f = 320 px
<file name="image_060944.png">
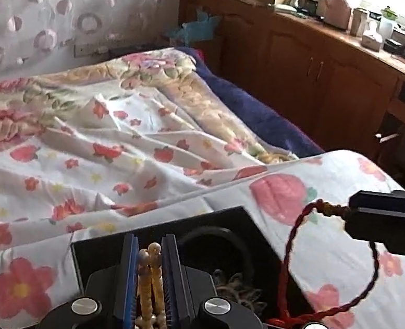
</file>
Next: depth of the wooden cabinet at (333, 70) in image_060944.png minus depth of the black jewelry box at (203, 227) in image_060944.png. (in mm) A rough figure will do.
1123 mm
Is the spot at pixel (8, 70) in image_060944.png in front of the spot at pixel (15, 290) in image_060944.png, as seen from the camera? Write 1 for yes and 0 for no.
0
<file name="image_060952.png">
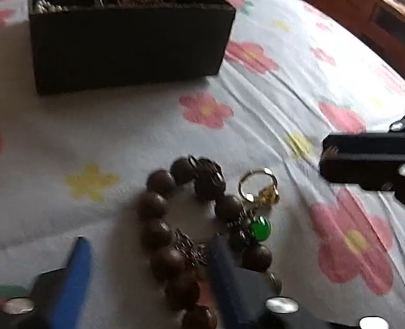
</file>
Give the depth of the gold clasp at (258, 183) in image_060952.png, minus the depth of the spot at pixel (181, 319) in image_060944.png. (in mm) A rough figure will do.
101 mm
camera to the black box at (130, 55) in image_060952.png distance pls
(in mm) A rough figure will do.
185 mm
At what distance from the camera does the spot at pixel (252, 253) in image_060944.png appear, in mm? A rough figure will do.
230 mm
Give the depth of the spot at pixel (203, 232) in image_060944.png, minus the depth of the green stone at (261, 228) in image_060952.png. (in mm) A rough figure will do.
85 mm
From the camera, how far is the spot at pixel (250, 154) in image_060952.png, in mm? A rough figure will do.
192 mm
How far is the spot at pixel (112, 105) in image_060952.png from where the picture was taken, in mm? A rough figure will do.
189 mm
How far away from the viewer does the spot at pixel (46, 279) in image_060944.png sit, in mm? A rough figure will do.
220 mm
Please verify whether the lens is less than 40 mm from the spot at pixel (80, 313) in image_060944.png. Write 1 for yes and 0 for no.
0
